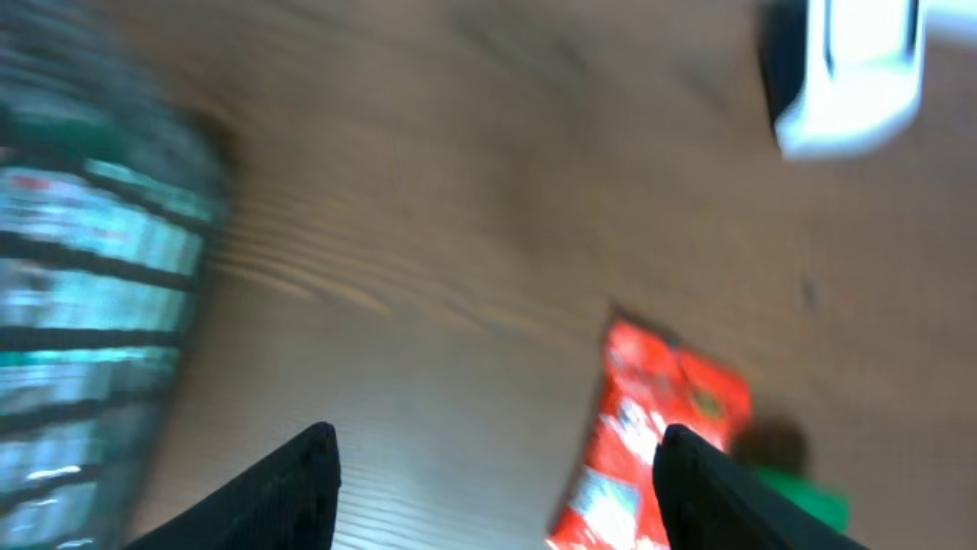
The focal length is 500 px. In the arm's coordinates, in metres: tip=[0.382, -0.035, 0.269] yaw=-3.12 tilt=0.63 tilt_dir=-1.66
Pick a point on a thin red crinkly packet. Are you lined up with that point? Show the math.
Thin red crinkly packet: at (669, 387)
Spot straight below the gripper: (459, 382)
Gap right in the picture ≈ 0.149 m
Gap up in the picture ≈ 0.000 m
Picture right, in the arm's axes = (cos(yaw), sin(yaw)) = (cos(-3.12), sin(-3.12)) = (-1.000, -0.022)
Picture up, in the arm's axes = (-sin(yaw), cos(yaw)) = (0.022, -1.000)
Move = gap right × picture right + gap up × picture up = 0.149 × (-1.000, -0.022) + 0.000 × (0.022, -1.000) = (-0.149, -0.003) m
New position = tip + move = (0.382, -0.035) + (-0.149, -0.003) = (0.233, -0.038) m
Length of the move = √((-0.149)² + (-0.003)²) = 0.149 m
Lined up (within 0.02 m)? 0.149 ≥ 0.02, so no
